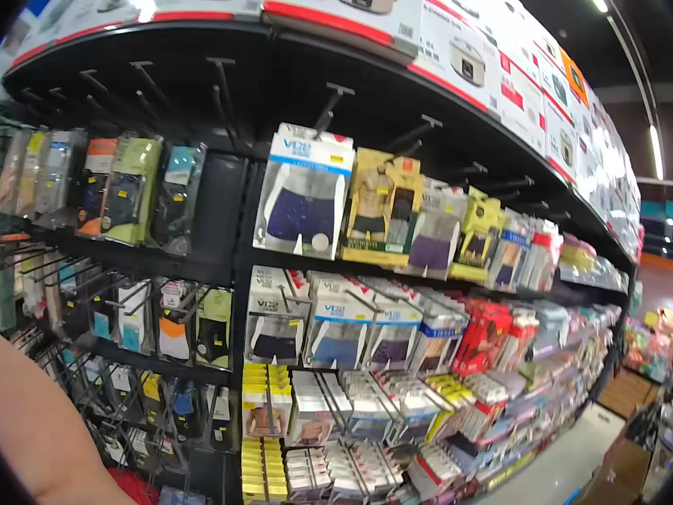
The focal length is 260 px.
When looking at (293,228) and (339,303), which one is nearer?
(293,228)

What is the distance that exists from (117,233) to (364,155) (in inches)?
22.09

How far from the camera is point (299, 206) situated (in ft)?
1.277

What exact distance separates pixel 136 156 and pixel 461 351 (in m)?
0.972

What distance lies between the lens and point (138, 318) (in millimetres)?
506

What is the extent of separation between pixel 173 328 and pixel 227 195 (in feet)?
1.244

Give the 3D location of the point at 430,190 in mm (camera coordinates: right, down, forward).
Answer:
(201, -133, 520)

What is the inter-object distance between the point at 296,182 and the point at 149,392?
30.65 inches

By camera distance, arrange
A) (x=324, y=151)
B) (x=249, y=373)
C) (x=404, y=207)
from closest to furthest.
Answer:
(x=324, y=151)
(x=404, y=207)
(x=249, y=373)

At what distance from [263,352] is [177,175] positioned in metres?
0.453

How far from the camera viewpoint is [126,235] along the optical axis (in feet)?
1.427

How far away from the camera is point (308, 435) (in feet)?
1.924

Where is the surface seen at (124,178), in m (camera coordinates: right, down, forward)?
(-0.464, -0.158, 0.407)

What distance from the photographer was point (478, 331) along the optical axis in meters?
0.606

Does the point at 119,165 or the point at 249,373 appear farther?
the point at 249,373

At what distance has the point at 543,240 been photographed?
54.6cm

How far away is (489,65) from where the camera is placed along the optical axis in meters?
0.423

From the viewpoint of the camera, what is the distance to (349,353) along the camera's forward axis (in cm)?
57.7

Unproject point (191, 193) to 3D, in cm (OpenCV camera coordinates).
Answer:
(-32.9, -13.1, 51.2)

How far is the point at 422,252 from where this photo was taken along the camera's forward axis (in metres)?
0.527

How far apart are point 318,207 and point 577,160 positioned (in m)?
0.931

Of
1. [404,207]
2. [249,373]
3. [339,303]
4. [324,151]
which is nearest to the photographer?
[324,151]

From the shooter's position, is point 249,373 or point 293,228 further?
point 249,373
